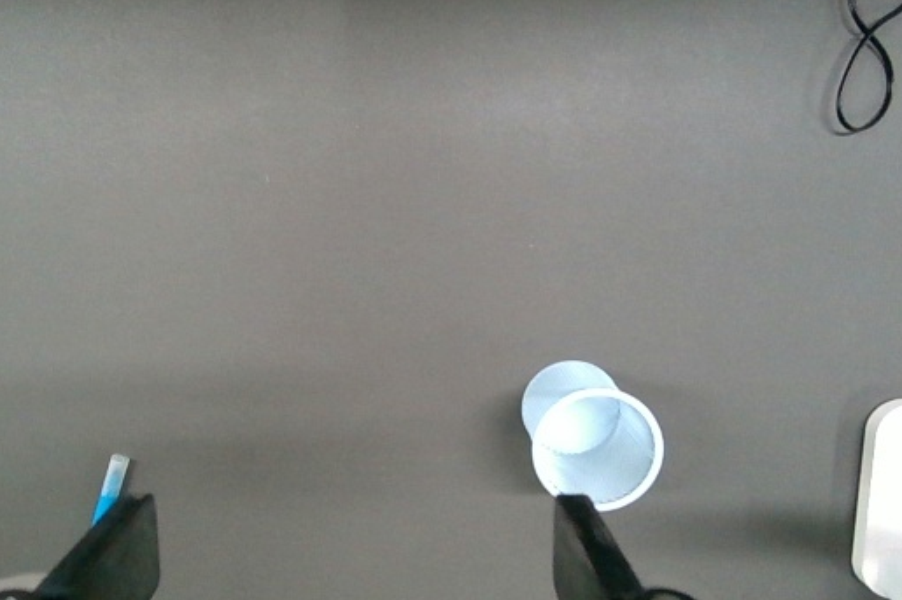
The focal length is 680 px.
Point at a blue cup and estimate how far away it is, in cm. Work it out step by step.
Location: (596, 445)
Edges: (526, 392), (647, 490)
Size in the image = sqrt((647 - 526)**2 + (490 - 392)**2) = 156 px
Physical size ~ 11.8 cm
Distance from the camera = focal length * physical size / size in the image = 680 * 11.8 / 156 = 51.4 cm
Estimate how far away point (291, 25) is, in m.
0.533
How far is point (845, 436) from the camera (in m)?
0.556
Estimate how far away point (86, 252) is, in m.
0.568
